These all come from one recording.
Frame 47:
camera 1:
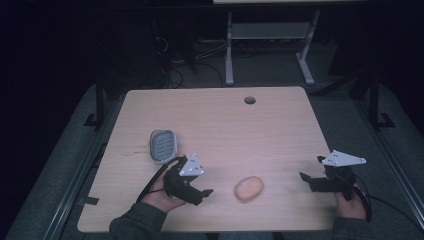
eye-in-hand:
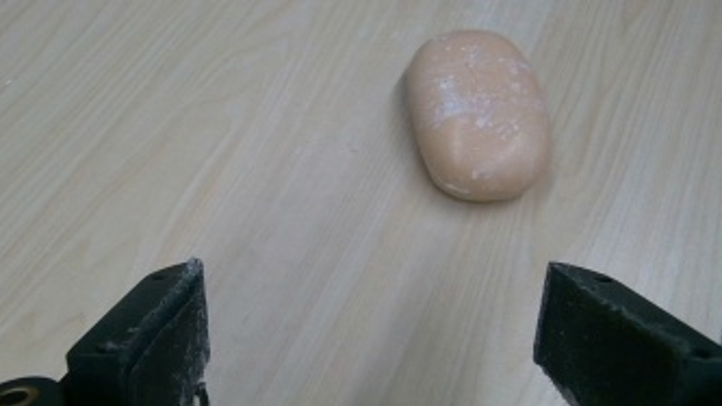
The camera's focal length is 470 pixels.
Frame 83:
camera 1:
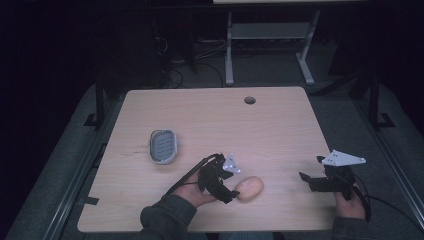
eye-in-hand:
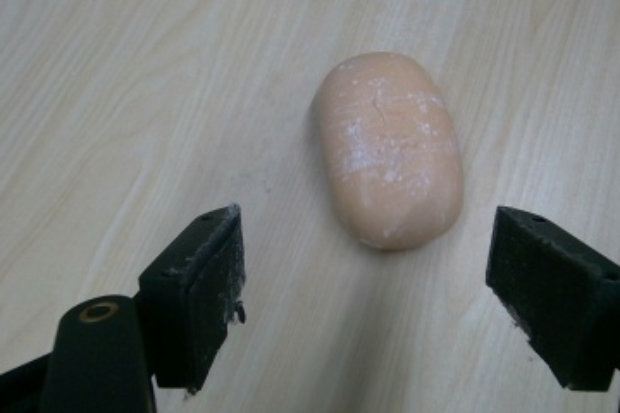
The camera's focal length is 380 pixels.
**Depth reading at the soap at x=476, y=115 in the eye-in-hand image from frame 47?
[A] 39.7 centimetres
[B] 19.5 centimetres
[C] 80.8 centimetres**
B

